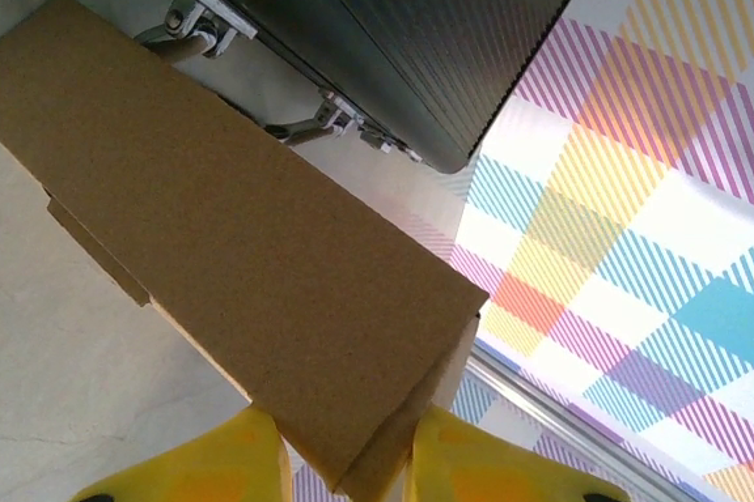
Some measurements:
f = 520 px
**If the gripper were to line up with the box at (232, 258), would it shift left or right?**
Left

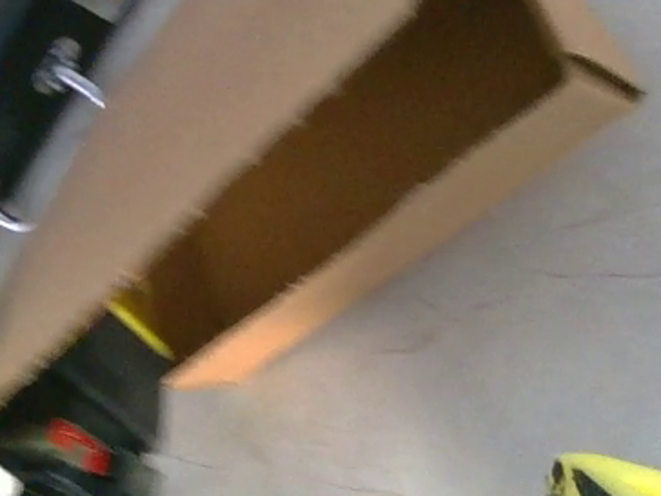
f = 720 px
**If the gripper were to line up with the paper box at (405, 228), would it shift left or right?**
Right

